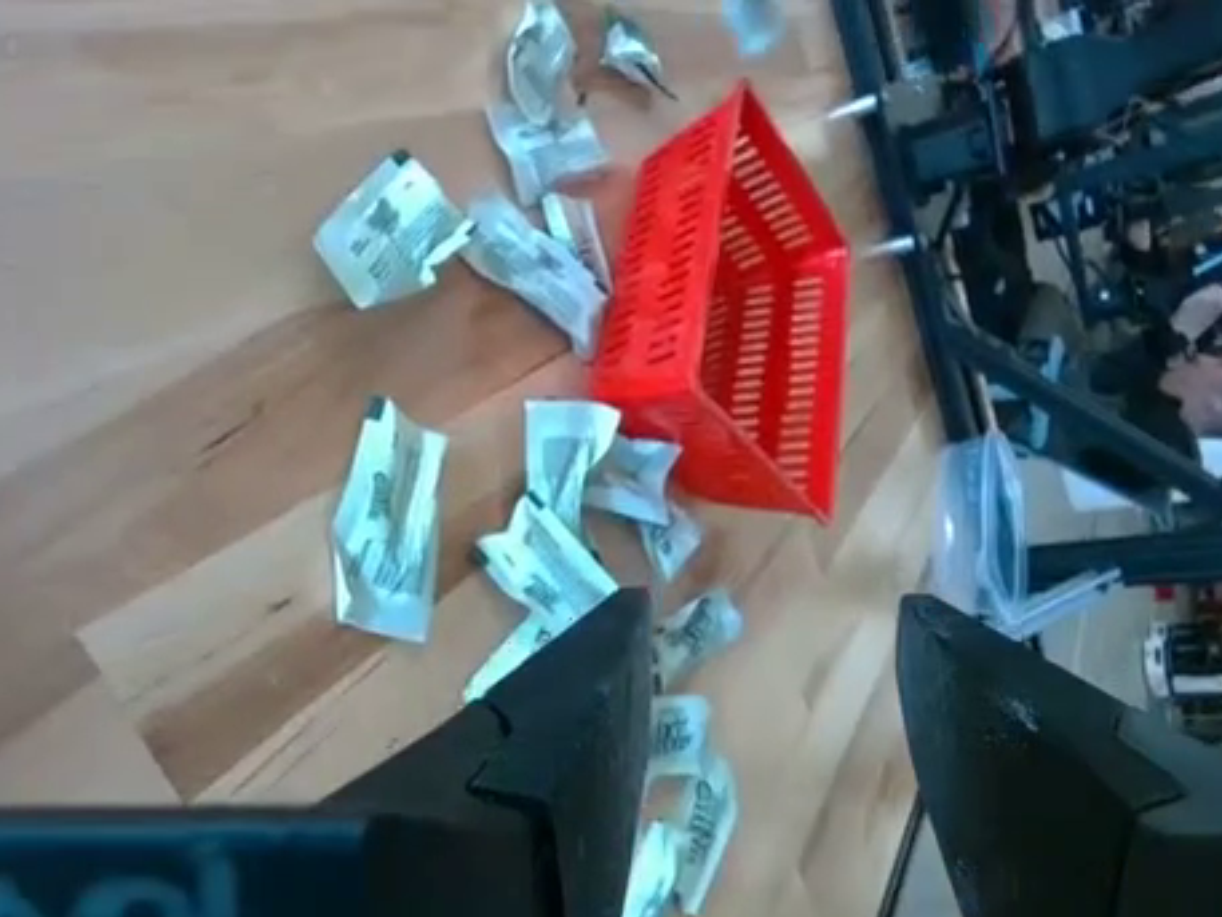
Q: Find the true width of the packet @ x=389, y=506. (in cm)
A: 2.8
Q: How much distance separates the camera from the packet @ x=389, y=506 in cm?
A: 23.6
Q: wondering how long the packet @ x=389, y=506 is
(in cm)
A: 6.3
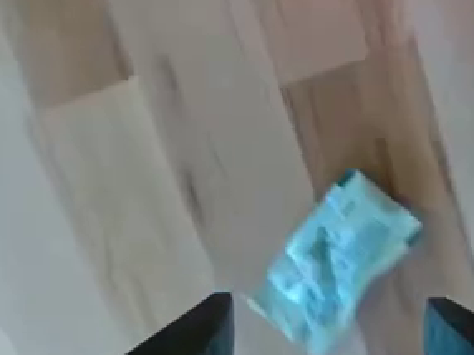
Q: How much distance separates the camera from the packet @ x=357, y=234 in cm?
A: 17.4
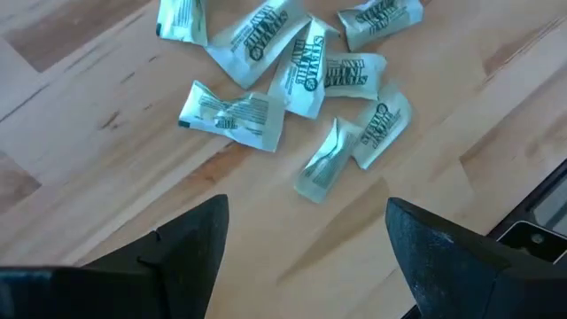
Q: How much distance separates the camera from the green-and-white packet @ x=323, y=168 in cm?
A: 20.1
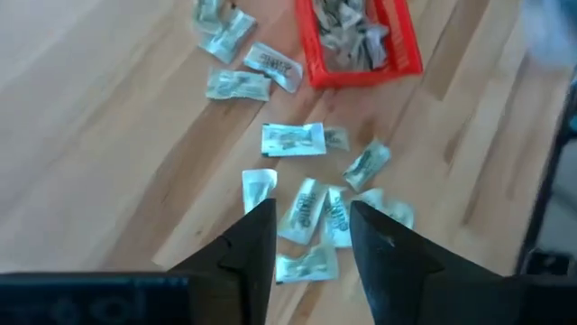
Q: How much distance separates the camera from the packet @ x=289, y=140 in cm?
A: 28.7
